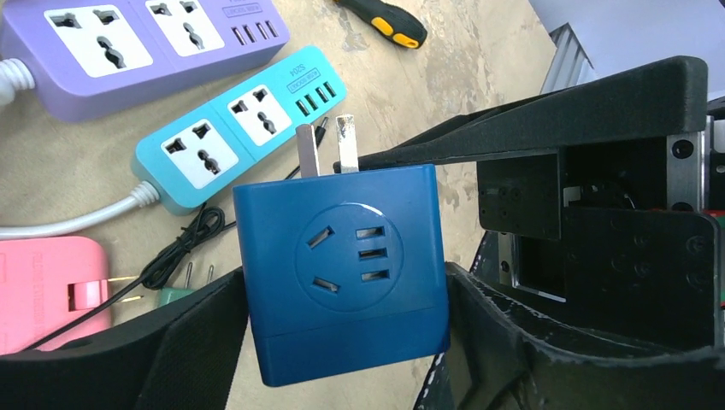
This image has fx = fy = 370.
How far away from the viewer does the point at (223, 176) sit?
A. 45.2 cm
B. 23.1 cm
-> B
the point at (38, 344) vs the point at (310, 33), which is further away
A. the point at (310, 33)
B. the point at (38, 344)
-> A
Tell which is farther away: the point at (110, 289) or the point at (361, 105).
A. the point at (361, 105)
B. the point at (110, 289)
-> A
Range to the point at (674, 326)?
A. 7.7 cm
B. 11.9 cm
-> B
